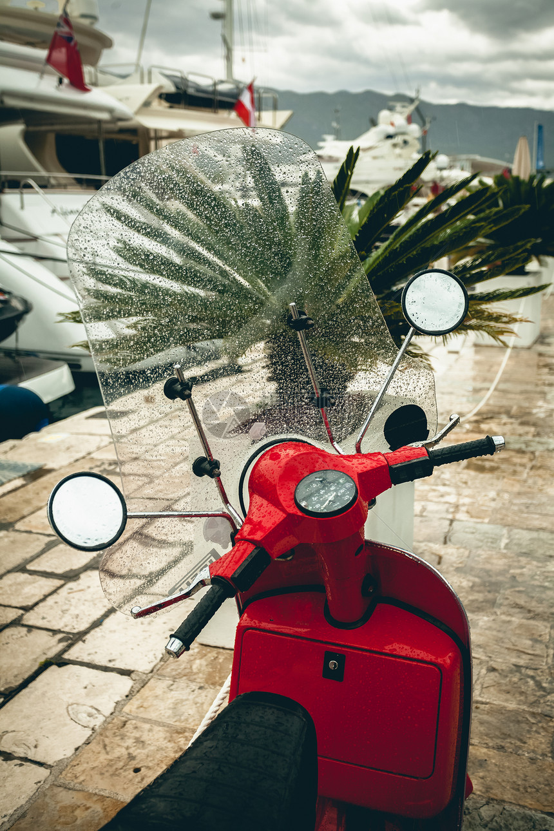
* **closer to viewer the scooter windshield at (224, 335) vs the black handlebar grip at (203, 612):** black handlebar grip
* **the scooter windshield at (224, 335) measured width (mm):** 624
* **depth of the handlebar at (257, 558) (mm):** 1273
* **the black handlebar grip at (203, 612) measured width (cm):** 2.8
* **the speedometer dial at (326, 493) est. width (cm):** 9.6
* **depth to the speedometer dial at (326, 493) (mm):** 1294
